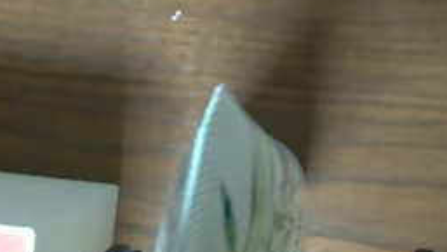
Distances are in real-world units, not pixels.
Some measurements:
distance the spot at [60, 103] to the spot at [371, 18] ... 15 cm
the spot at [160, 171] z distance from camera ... 27 cm
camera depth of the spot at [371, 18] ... 26 cm
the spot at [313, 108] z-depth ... 26 cm
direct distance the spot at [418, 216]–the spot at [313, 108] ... 7 cm
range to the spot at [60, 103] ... 27 cm
